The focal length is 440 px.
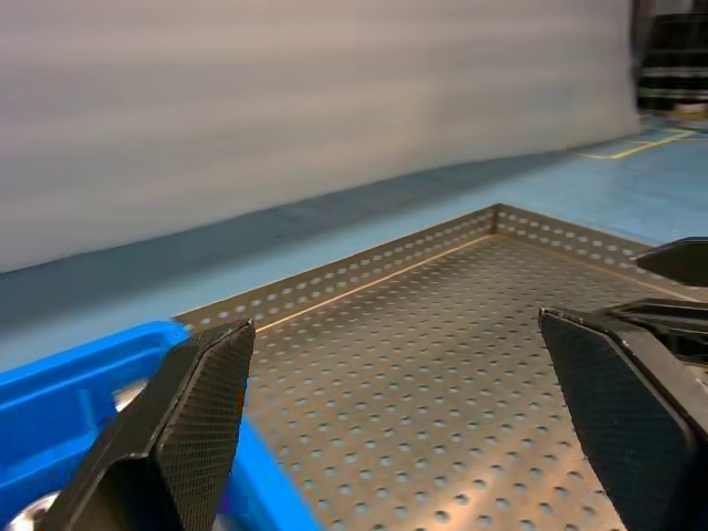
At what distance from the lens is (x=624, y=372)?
72mm

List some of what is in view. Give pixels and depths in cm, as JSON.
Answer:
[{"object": "steel tray", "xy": [443, 399], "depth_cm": 33.2}]

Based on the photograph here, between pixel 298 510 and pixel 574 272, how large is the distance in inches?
17.05

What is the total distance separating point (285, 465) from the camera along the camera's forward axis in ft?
0.933

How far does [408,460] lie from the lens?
0.926ft

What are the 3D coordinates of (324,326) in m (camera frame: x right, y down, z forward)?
(-0.027, 0.055, 0.428)

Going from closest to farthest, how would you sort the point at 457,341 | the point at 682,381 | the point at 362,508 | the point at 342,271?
the point at 682,381 → the point at 362,508 → the point at 457,341 → the point at 342,271

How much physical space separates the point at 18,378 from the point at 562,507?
0.332m

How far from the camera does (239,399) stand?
9.4cm

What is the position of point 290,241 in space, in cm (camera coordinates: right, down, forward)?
(-9.1, -4.3, 64.4)

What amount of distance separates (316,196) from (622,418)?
78.3 centimetres

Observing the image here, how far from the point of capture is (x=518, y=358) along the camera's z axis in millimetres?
369

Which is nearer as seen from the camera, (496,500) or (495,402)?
(496,500)

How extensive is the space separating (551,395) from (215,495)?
1.020 feet

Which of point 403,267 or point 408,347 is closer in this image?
point 408,347

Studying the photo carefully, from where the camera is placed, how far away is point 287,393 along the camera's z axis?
0.346 metres

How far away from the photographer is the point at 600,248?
19.24 inches

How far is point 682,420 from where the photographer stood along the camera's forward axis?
2.38 inches
